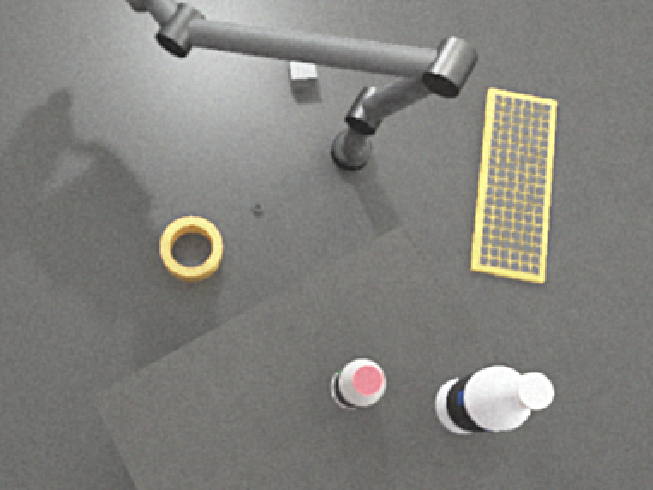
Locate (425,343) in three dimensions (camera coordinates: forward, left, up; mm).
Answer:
(972, -116, -114)

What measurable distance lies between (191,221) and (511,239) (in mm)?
575

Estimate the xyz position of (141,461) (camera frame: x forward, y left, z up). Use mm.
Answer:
(900, 201, -235)

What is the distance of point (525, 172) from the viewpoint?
5.020 feet

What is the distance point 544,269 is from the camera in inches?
58.72

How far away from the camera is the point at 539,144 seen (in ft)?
5.089

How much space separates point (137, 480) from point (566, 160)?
1.027 m

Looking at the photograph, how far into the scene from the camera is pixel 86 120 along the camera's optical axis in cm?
146.6

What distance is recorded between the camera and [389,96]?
1213 mm

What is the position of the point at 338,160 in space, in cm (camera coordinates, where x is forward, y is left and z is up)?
(147.5, -2.2, 15.3)

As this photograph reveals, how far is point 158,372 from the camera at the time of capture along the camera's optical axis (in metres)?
0.925

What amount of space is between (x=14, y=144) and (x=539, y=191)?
95.6 centimetres

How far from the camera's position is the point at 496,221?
4.917 ft

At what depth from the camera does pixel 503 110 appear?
1560 mm

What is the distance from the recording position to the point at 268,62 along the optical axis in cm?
154.0
